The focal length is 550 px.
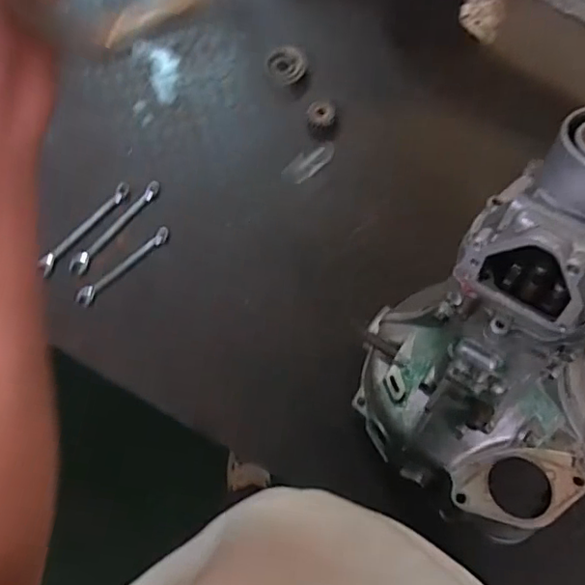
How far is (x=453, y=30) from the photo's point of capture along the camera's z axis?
928mm

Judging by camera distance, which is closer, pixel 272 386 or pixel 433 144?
pixel 272 386

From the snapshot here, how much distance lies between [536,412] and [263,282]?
38.6cm

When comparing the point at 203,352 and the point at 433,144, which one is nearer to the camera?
the point at 203,352

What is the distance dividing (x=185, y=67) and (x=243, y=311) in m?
0.42

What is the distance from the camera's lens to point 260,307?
2.534 feet

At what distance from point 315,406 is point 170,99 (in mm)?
527

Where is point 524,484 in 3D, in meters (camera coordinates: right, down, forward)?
(0.305, 0.252, 0.726)

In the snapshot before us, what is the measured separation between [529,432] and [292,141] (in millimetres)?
527

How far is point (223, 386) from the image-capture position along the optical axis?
0.75 m

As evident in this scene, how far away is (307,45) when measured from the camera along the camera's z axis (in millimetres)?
934

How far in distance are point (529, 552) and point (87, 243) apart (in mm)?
732

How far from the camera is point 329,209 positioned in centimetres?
81.6

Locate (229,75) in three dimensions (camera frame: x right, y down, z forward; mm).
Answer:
(-101, -345, 879)

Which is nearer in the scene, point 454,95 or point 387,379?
point 387,379

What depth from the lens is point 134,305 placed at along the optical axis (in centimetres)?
77.9

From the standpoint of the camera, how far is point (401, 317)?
2.166 ft

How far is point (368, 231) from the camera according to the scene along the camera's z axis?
0.82 meters

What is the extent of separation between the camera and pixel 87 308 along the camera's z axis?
0.77m

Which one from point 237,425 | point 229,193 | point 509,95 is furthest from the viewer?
point 509,95

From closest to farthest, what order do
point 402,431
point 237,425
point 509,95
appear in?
point 402,431 < point 237,425 < point 509,95

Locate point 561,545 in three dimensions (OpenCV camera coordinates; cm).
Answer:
(34.0, 32.1, 70.0)

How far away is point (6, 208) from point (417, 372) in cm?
48.5
